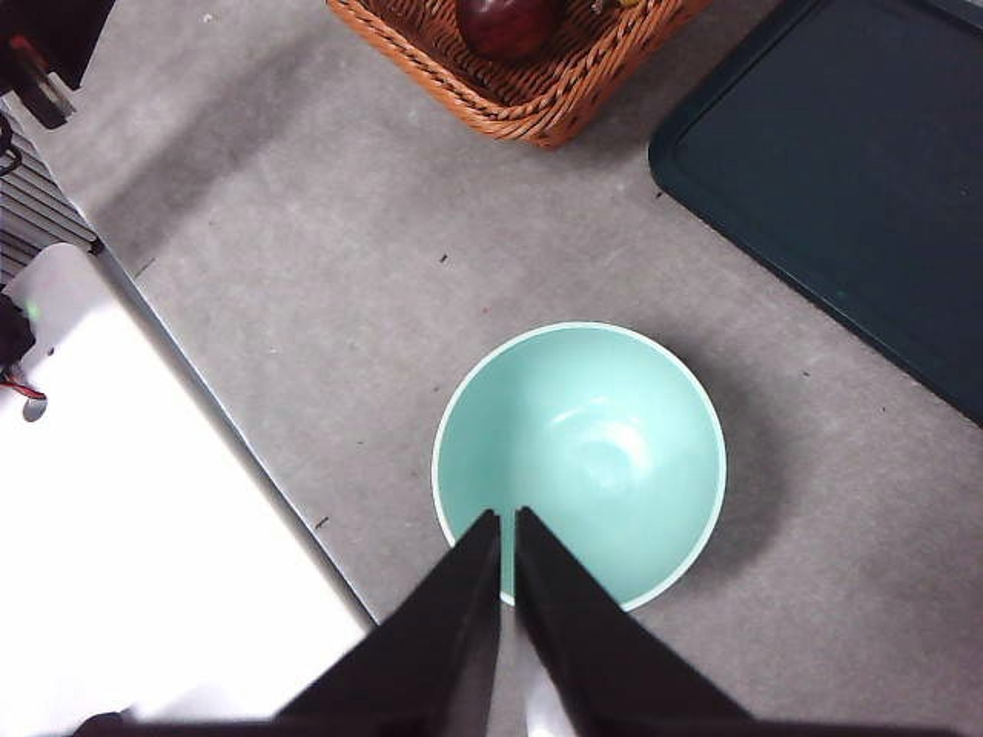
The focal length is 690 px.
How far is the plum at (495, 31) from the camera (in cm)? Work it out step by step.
True span ≈ 5.2 cm
Opposite edges: (460, 31), (555, 31)
Span in the image = 555 - 460 = 95 px
Distance = focal length * true span / span in the image = 690 * 5.2 / 95 = 37.8 cm
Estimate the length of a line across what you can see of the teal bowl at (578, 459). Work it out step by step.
True span ≈ 12.6 cm
Opposite edges: (434, 456), (725, 472)
Span in the image = sqrt((725 - 434)^2 + (472 - 456)^2) = 291 px
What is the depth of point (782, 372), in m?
0.319
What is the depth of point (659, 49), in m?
0.390
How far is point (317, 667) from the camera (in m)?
0.336
